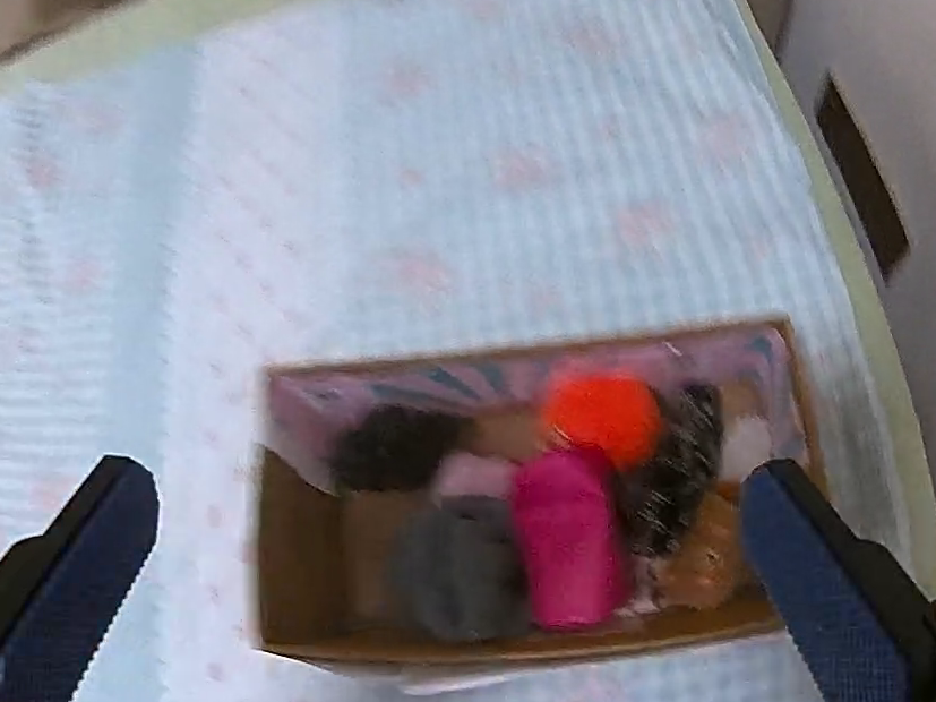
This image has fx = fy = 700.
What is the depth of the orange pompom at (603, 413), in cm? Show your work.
Actual span ≈ 6.8 cm
Edge pixels: (548, 392), (659, 435)
Span in pixels = √((659 - 548)² + (435 - 392)²) = 119 px
Depth = focal length × actual span / span in pixels = 700 × 6.8 / 119 = 40.0 cm
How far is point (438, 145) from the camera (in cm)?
56.7
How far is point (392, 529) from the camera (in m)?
0.427
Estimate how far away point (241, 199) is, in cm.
58.6
